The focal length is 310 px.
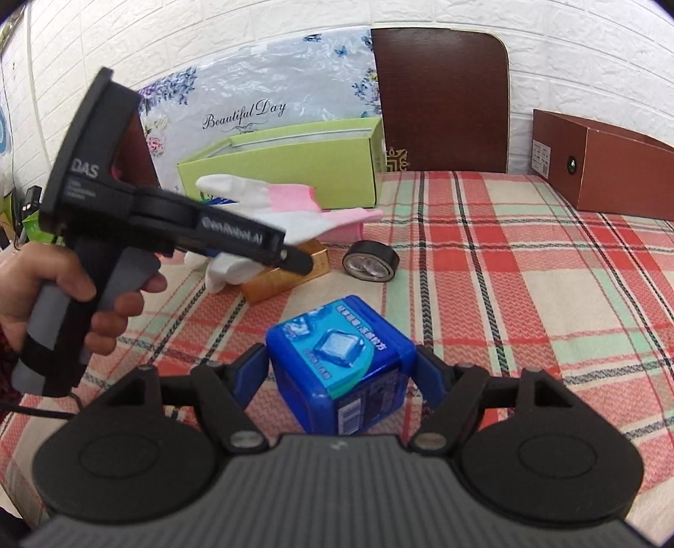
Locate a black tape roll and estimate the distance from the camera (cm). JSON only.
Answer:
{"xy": [371, 260], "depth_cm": 25.9}

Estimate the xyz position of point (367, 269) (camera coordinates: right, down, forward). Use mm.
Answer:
(26, -3, 265)

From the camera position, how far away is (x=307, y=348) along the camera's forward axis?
0.116m

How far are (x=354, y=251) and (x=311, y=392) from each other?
0.172m

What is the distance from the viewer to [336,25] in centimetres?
39.2

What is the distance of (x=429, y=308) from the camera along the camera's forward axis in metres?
0.230

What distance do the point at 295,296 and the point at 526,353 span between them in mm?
185

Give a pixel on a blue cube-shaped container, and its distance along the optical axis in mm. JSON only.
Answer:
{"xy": [342, 371], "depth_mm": 107}

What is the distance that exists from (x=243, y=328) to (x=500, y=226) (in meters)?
0.280

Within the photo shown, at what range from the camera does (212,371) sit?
0.288 feet

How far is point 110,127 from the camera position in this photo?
0.379 feet

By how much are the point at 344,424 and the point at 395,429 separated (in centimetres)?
5.6

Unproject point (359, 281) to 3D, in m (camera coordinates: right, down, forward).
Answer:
(0.019, 0.008, 0.268)

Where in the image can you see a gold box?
(289, 278)

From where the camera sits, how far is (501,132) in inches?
16.45

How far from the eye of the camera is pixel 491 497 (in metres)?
0.037

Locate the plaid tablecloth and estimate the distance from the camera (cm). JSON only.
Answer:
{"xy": [526, 295], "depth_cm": 22.4}

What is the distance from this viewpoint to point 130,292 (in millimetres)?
157

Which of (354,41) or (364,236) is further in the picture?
(354,41)

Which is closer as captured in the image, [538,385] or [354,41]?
[538,385]

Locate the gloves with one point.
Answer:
(278, 207)

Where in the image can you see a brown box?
[606,169]

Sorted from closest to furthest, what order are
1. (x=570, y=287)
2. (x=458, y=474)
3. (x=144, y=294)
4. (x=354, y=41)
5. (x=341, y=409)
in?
1. (x=458, y=474)
2. (x=341, y=409)
3. (x=570, y=287)
4. (x=144, y=294)
5. (x=354, y=41)
